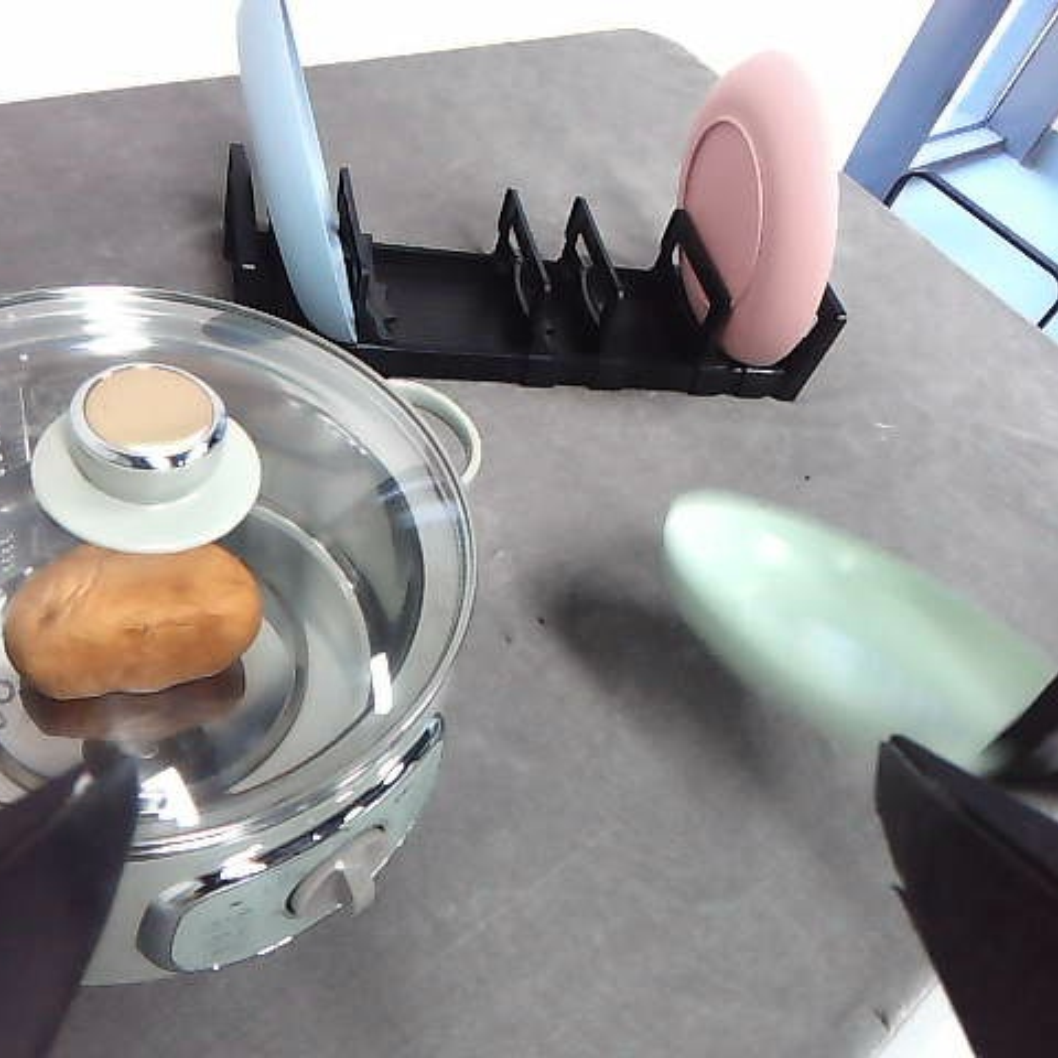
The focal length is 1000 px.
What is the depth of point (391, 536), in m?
0.435
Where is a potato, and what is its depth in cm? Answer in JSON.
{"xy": [133, 620], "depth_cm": 38.1}
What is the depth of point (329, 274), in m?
0.551
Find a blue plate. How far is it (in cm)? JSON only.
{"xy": [292, 155], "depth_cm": 50.2}
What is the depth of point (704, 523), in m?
0.504
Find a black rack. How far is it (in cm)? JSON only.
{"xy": [516, 320], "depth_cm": 70.8}
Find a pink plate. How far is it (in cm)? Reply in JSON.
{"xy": [759, 199], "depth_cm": 62.1}
